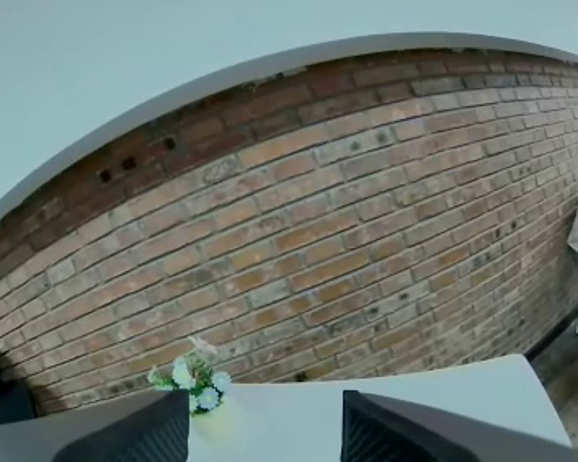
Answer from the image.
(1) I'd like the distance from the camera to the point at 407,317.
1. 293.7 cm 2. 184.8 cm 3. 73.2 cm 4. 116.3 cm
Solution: 3. 73.2 cm
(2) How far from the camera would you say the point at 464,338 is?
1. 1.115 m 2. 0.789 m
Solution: 2. 0.789 m
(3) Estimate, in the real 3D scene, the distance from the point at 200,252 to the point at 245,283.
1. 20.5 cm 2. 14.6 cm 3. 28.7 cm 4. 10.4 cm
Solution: 2. 14.6 cm
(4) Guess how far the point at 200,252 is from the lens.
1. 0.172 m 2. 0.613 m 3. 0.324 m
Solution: 2. 0.613 m
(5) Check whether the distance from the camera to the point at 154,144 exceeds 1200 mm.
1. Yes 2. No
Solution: 2. No
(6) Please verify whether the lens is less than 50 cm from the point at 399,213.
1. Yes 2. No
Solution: 2. No
